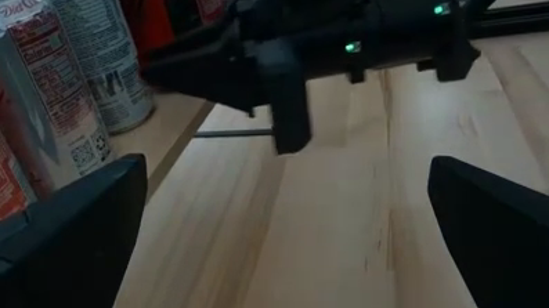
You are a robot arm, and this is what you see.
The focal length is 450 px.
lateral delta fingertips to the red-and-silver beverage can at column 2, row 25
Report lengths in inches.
5.4 left

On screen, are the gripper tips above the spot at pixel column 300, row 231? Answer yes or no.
yes

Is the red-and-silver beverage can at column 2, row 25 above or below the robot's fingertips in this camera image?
above

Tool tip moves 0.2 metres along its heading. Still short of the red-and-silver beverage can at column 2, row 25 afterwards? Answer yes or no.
no

